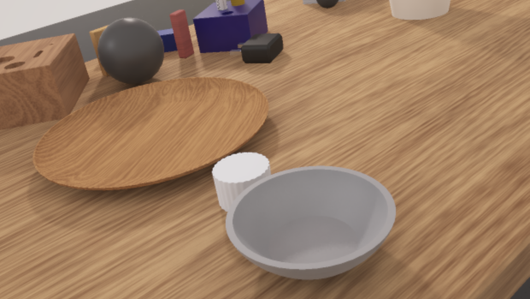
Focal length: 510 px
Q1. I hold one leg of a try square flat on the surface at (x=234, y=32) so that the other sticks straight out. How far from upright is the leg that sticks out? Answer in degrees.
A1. 90

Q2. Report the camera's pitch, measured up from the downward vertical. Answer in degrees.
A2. 61

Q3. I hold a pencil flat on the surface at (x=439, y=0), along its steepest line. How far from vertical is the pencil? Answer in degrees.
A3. 9

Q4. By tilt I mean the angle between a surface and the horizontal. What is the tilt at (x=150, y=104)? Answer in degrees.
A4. 9

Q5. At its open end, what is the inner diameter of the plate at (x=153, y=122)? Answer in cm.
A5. 18.4

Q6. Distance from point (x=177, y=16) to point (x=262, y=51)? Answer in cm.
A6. 11.4

